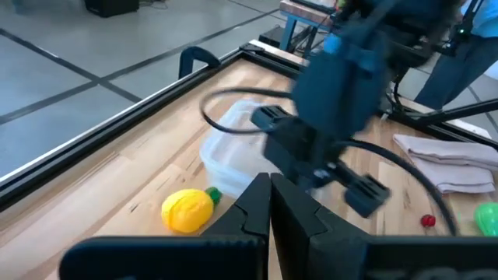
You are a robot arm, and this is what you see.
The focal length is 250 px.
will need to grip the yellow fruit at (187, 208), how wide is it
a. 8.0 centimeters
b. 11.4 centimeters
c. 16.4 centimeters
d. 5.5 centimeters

d.

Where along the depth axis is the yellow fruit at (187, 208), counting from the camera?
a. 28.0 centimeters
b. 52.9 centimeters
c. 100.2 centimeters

a.

